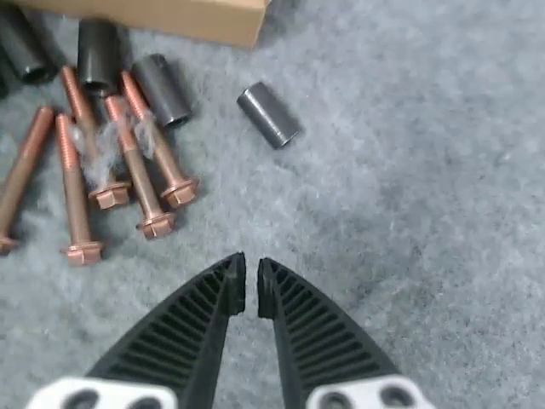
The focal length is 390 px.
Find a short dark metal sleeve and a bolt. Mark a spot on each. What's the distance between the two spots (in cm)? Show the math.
Short dark metal sleeve: pixel (260, 104), depth ≈ 21.6 cm
Bolt: pixel (31, 149), depth ≈ 19.3 cm
Offset in the image plane ≈ 11.7 cm
Depth offset = 21.6 − 19.3 = 2.3 cm
Straight-line distance = √(offset in the image plane² + depth offset²) = √(11.7² + 2.3²) = 11.9 cm
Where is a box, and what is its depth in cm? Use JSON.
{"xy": [230, 21], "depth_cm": 20.3}
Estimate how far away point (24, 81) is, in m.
0.20
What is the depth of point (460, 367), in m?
0.22
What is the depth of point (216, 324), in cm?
10.2
